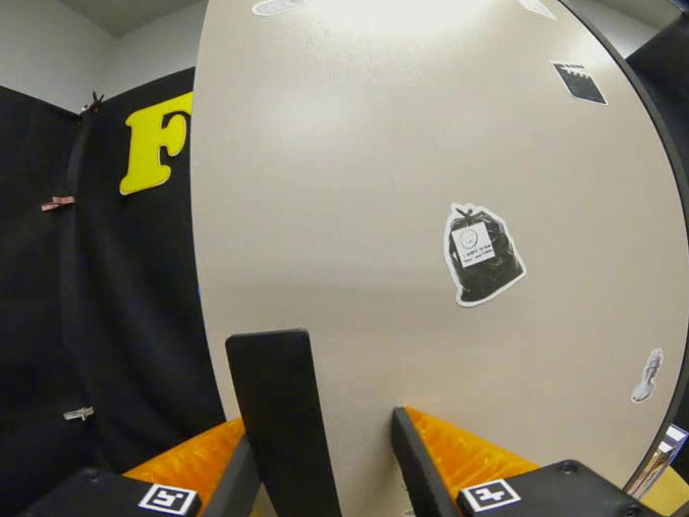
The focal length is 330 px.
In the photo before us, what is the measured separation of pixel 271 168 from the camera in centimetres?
15.2

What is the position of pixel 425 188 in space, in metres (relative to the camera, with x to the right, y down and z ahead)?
(0.038, -0.038, 0.151)

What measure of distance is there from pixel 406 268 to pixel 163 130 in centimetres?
85.4

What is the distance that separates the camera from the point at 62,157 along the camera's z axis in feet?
2.238

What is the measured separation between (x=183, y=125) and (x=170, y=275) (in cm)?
43.5

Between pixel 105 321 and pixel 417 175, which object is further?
pixel 105 321

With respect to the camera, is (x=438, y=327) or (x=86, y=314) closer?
(x=438, y=327)

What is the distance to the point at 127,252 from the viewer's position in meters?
0.696

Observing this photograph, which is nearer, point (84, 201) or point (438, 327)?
point (438, 327)

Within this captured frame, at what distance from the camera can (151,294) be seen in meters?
0.685

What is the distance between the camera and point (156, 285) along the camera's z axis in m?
0.687

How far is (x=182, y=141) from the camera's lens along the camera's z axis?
715mm

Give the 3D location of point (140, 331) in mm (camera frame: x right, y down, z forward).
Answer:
(-489, 198, 676)

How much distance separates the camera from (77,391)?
601 millimetres

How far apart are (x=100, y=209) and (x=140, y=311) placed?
1.113 ft

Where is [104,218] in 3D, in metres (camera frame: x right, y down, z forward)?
(-0.624, -0.127, 0.706)

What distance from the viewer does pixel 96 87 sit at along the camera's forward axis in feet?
2.558

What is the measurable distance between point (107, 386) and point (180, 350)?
0.289 m

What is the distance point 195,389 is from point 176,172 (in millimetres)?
587

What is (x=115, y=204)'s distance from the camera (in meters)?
0.709

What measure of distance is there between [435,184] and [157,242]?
2.381 feet
